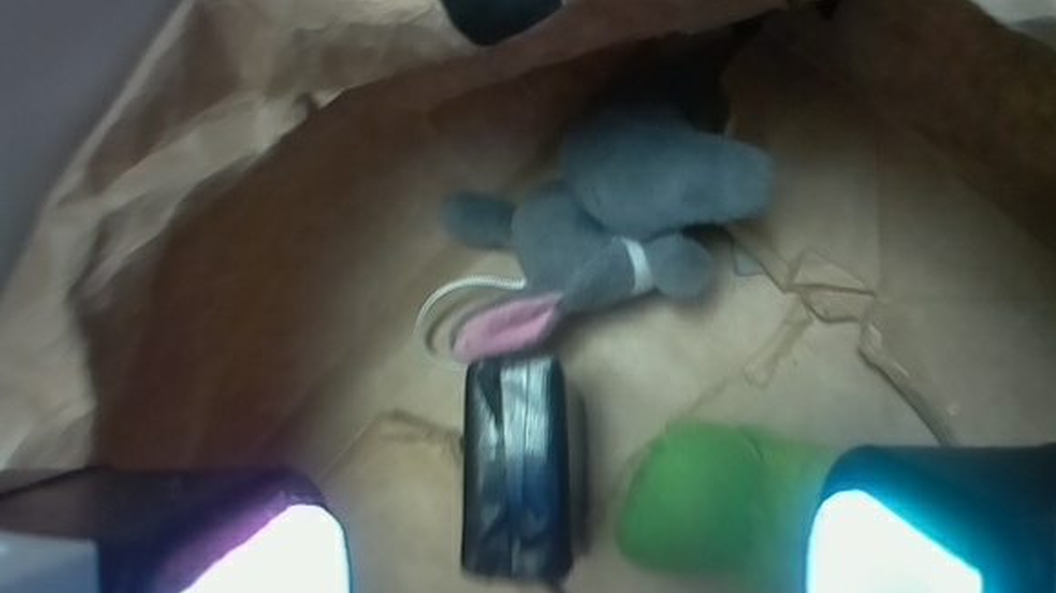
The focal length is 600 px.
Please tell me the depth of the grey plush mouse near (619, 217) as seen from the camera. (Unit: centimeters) 13.7 centimeters.
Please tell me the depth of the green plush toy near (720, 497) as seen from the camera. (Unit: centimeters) 13.1 centimeters.
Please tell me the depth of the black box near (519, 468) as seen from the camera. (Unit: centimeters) 12.7 centimeters.
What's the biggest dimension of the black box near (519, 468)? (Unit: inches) 1.8 inches.
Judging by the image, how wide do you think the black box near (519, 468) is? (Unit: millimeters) 23 millimeters.
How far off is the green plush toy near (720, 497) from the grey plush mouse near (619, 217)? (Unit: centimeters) 6.6 centimeters.
